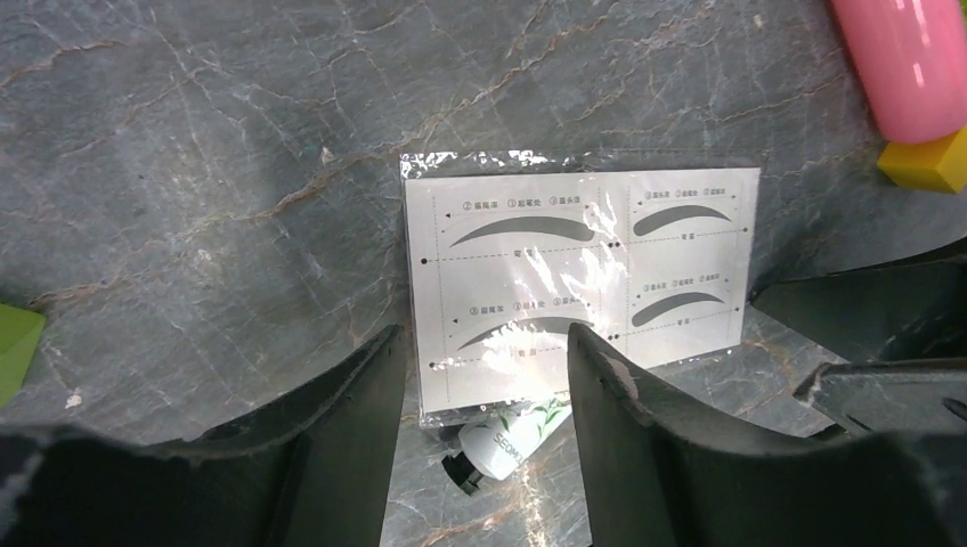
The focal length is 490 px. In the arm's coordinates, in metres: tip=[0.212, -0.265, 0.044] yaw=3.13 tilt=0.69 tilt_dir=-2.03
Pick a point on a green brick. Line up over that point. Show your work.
Green brick: at (22, 324)
Spot straight below the gripper: (460, 309)
Offset right in the image ≈ -0.122 m
Offset up in the image ≈ 0.011 m (measured parallel to the ground, though from here the point appears below the landing spot)
Image right, in the arm's axes = (cos(yaw), sin(yaw)) = (cos(3.13), sin(3.13)) = (-1.000, 0.012)
Image up, in the arm's axes = (-sin(yaw), cos(yaw)) = (-0.012, -1.000)
Move = offset right × image right + offset up × image up = -0.122 × (-1.000, 0.012) + 0.011 × (-0.012, -1.000) = (0.122, -0.012) m
New position = tip + move = (0.212, -0.265) + (0.122, -0.012) = (0.334, -0.277) m
Length of the move = √(0.122² + (-0.012)²) = 0.123 m
Lined up to begin with (within 0.02 m)? 0.123 ≥ 0.02, so no
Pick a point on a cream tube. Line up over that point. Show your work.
Cream tube: at (502, 441)
Spot straight below the gripper: (460, 309)
Offset right in the image ≈ 0.012 m
Offset up in the image ≈ -0.050 m
Image right, in the arm's axes = (cos(yaw), sin(yaw)) = (cos(3.13), sin(3.13)) = (-1.000, 0.012)
Image up, in the arm's axes = (-sin(yaw), cos(yaw)) = (-0.012, -1.000)
Move = offset right × image right + offset up × image up = 0.012 × (-1.000, 0.012) + (-0.050) × (-0.012, -1.000) = (-0.011, 0.050) m
New position = tip + move = (0.212, -0.265) + (-0.011, 0.050) = (0.201, -0.215) m
Length of the move = √((-0.011)² + 0.050²) = 0.051 m
Lined up to begin with (within 0.02 m)? 0.051 ≥ 0.02, so no
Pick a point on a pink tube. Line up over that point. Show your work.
Pink tube: at (904, 33)
Spot straight below the gripper: (460, 309)
Offset right in the image ≈ 0.165 m
Offset up in the image ≈ 0.093 m
Image right, in the arm's axes = (cos(yaw), sin(yaw)) = (cos(3.13), sin(3.13)) = (-1.000, 0.012)
Image up, in the arm's axes = (-sin(yaw), cos(yaw)) = (-0.012, -1.000)
Move = offset right × image right + offset up × image up = 0.165 × (-1.000, 0.012) + 0.093 × (-0.012, -1.000) = (-0.166, -0.091) m
New position = tip + move = (0.212, -0.265) + (-0.166, -0.091) = (0.046, -0.356) m
Length of the move = √((-0.166)² + (-0.091)²) = 0.189 m
Lined up to begin with (within 0.02 m)? 0.189 ≥ 0.02, so no
